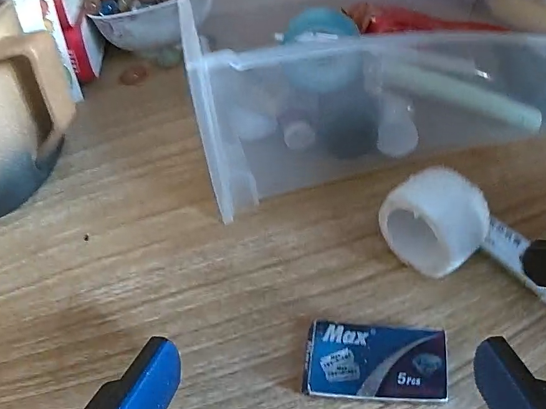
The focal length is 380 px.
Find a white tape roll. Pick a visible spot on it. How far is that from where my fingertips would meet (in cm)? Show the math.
Where the fingertips would meet: pixel (327, 335), depth ≈ 13.1 cm
White tape roll: pixel (437, 219), depth ≈ 12.5 cm
Ahead = object depth - fingertip depth = 12.5 - 13.1 = -0.6 cm
Right of the fingertips ≈ 3.7 cm
Down from the fingertips ≈ -4.0 cm
Total distance = √(ahead² + right² + down²) = √((-0.6)² + 3.7² + (-4.0)²) = 5.5 cm
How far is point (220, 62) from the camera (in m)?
0.106
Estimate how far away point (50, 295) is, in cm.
13.7
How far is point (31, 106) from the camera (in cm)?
14.3
